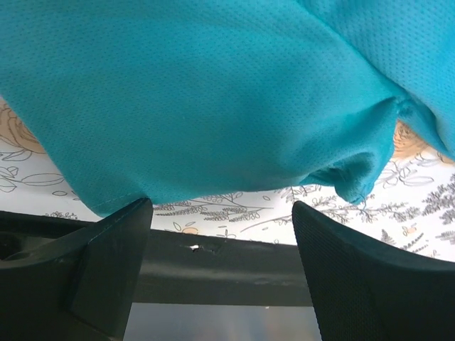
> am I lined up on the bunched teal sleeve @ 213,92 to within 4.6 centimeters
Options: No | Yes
No
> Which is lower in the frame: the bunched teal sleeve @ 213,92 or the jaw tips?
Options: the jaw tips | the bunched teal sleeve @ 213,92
the jaw tips
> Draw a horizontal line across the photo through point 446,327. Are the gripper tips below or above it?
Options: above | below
above
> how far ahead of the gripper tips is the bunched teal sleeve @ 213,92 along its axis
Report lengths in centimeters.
0.5 centimeters
